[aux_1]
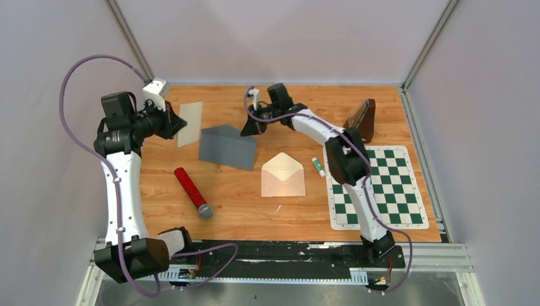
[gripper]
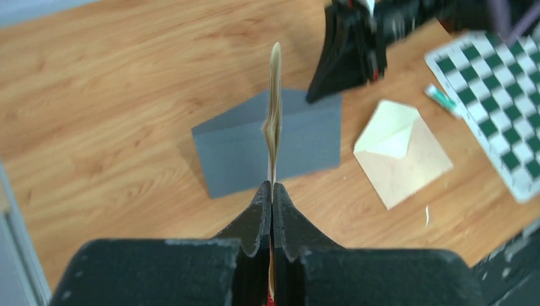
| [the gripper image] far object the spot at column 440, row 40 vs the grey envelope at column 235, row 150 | the spot at column 440, row 40 |
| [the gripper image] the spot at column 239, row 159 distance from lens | 396 mm |
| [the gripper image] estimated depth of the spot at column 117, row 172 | 418 mm |
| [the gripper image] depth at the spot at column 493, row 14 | 268 mm |
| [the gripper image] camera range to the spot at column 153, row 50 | 471 mm |
